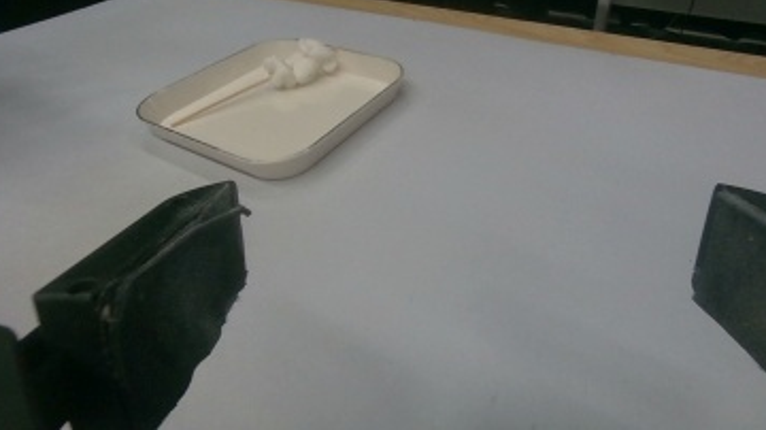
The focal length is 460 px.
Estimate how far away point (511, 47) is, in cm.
41.7
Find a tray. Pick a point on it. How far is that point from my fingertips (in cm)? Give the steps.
Where the fingertips would meet: pixel (457, 201), depth ≈ 11.2 cm
Tray: pixel (273, 128), depth ≈ 32.1 cm
Ahead = object depth − fingertip depth = 32.1 − 11.2 = 20.9 cm
Right of the fingertips ≈ -11.1 cm
Down from the fingertips ≈ -3.8 cm
Distance = √(ahead² + right² + down²) = √(20.9² + (-11.1)² + (-3.8)²) = 24.0 cm
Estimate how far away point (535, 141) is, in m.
0.298
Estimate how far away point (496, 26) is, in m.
0.512
